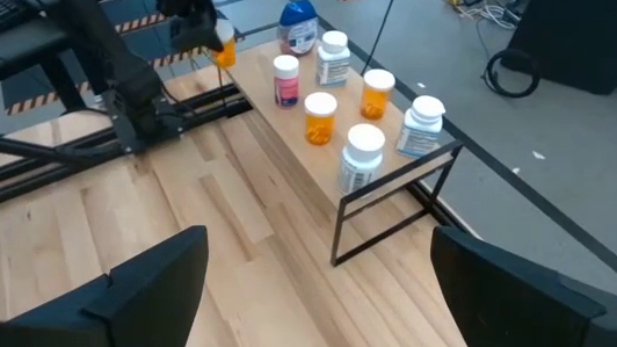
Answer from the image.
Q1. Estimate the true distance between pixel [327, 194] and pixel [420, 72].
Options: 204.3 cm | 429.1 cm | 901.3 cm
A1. 204.3 cm

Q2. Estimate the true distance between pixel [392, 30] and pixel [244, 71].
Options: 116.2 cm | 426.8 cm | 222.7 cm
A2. 222.7 cm

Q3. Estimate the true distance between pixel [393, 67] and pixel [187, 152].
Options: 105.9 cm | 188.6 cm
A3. 188.6 cm

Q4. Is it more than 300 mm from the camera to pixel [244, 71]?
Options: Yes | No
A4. Yes

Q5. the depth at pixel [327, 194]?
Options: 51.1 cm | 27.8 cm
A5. 51.1 cm

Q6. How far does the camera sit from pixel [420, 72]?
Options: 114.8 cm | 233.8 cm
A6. 233.8 cm

